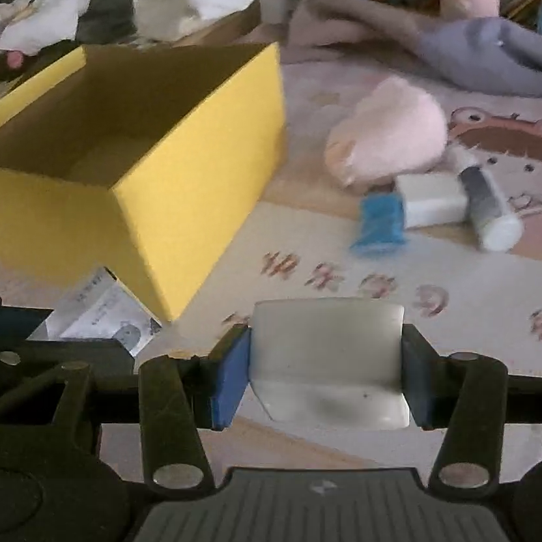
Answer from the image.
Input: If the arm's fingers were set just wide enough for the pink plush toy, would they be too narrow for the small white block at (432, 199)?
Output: no
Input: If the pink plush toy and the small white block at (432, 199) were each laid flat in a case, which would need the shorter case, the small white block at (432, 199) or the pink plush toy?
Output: the small white block
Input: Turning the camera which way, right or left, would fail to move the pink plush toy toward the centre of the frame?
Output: left
